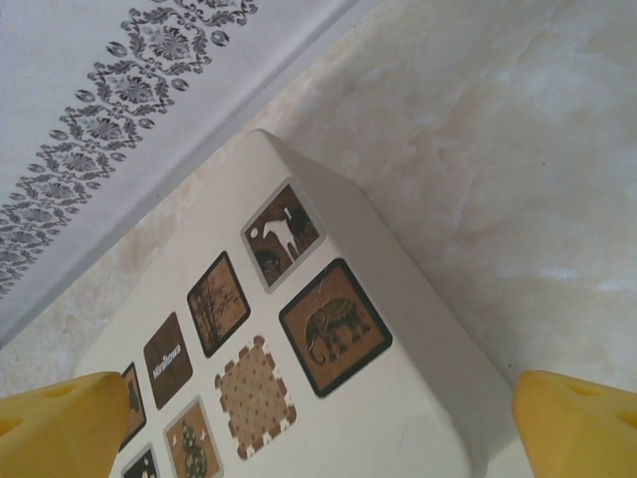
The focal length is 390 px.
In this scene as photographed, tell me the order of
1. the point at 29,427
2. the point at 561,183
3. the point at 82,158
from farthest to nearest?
the point at 82,158 → the point at 561,183 → the point at 29,427

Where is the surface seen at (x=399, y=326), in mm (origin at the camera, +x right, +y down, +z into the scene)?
(28, 28, 134)

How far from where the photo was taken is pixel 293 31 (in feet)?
1.073

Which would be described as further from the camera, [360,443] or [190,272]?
[190,272]

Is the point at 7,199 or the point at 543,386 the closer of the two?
the point at 543,386

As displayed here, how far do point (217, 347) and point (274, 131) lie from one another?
0.637 ft

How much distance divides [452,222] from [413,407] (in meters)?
0.117

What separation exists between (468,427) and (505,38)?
19.9 centimetres

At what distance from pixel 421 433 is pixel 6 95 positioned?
0.400m

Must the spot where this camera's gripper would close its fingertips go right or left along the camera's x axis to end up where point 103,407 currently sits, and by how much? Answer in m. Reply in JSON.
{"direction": "left", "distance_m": 0.047}

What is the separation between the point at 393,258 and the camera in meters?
0.191

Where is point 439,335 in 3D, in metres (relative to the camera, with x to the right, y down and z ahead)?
(0.047, 0.036, 0.154)

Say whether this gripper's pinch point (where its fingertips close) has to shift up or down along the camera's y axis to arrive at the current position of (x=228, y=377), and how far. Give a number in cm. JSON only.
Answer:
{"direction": "down", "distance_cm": 2.6}

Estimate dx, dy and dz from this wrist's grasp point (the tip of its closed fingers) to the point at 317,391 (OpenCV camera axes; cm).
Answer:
(-0.1, 2.0, 5.2)

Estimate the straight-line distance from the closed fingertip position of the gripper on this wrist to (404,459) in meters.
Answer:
0.050

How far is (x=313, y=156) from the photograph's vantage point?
11.28 inches

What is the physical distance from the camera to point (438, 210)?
8.58 inches

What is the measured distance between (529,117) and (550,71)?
2.4 cm

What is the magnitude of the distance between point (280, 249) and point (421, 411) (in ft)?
0.278

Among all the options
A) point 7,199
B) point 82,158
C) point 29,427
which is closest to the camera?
point 29,427

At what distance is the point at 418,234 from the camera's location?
22.3 centimetres

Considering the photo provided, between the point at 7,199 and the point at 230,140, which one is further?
the point at 7,199

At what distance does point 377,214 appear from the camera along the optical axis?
0.786ft

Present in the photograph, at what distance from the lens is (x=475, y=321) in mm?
195

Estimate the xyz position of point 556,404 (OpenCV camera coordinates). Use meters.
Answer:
(0.048, 0.033, 0.079)

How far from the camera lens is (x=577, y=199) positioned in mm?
176

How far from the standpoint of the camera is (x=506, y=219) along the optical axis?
194mm
